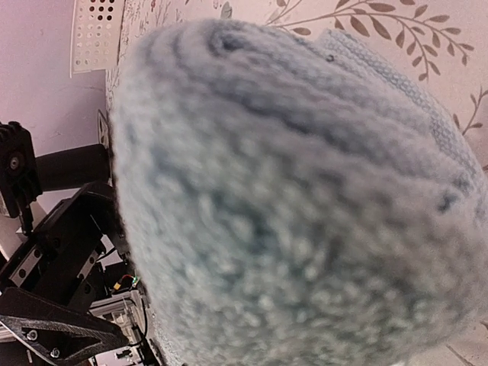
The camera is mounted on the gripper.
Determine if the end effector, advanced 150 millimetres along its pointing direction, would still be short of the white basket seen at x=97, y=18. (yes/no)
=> yes
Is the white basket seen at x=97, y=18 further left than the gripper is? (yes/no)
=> yes
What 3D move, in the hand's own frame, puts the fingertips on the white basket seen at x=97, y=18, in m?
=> left: 0.234, up: 0.189, forward: 0.328
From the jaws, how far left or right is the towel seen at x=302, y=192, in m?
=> right: 0.011
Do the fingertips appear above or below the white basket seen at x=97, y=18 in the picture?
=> below
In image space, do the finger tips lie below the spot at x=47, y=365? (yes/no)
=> no
